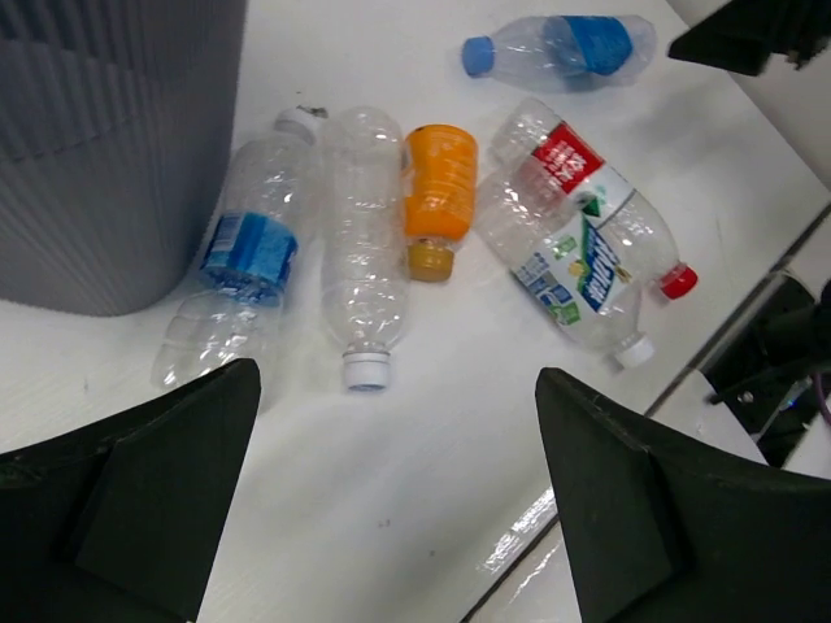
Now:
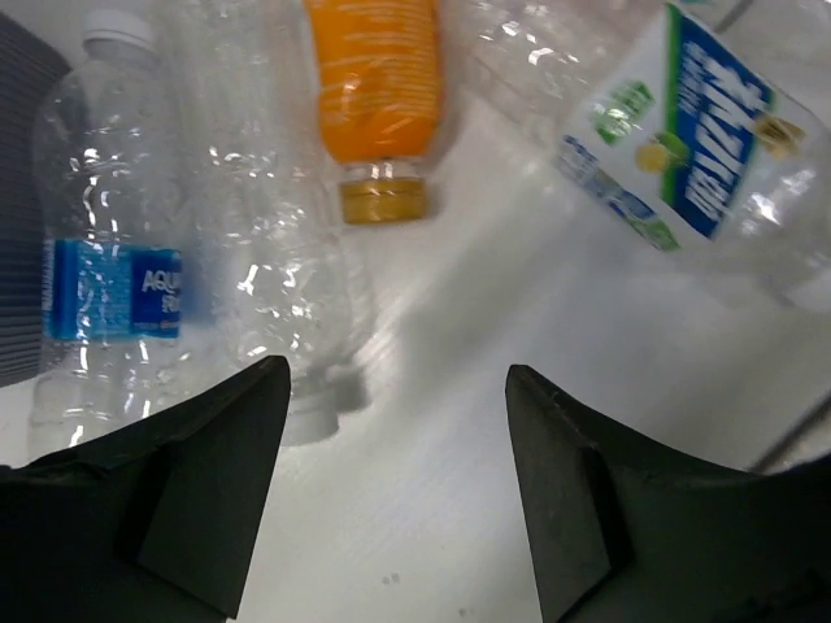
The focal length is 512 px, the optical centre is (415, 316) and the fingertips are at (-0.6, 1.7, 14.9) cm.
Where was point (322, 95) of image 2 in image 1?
[414, 198]
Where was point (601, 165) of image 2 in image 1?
[551, 269]
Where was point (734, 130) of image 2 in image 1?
[607, 267]
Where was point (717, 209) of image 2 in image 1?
[601, 298]
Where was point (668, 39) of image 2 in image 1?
[582, 224]
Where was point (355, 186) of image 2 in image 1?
[421, 246]
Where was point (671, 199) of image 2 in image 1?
[581, 290]
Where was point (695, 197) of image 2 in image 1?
[592, 291]
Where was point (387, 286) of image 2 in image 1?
[416, 313]
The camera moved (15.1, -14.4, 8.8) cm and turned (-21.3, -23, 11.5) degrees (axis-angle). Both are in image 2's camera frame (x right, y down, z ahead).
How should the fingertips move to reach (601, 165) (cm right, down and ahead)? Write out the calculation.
In image 1: (551, 269)
Lens distortion: small
With the camera's turn undone = (551, 269) rotated by (21.3, 23, -11.5) degrees = (815, -45)
Shift in x = 815 − 601 = 214 px
Pixels from centre = 815 − 415 = 400 px
Depth = (focal length × move right − pixels from centre × move ahead) ÷ shift = (512 × 15.1 − 400 × 8.8) ÷ 214 = (7731.2 − 3520) ÷ 214 = 4211.2 ÷ 214 = 19.7 cm
Right of the camera = (x − centre x) × depth ÷ focal length = (601 − 415) × 19.7 ÷ 512 = 7.2 cm
Down from the camera = (y − centre y) × depth ÷ focal length = (165 − 316) × 19.7 ÷ 512 = -5.8 cm
Offset = (right, down, depth) − fingertips = (7.2, -5.8, 19.7) − (-0.6, 1.7, 14.9) = (7.8, -7.5, 4.8) cm
Between the fingers? no
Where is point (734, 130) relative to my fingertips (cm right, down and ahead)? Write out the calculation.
In image 1: (607, 267)
Lens distortion: small
With the camera's turn undone = (607, 267) rotated by (21.3, 23, -11.5) degrees = (917, -83)
Shift in y = -83 − 130 = -213 px
Pixels from centre = -83 − 316 = -399 px
Depth = (focal length × move down − pixels from centre × move ahead) ÷ shift = (512 × (-14.4) − (-399) × 8.8) ÷ (-213) = (-7372.8 − (-3511.2)) ÷ (-213) = -3861.6 ÷ (-213) = 18.1 cm
Right of the camera ≈ 11.4 cm
Down from the camera ≈ -6.7 cm
Offset = (right, down, depth) − fingertips = (11.4, -6.7, 18.1) − (-0.6, 1.7, 14.9) = (12.0, -8.4, 3.2) cm
Between the fingers? no
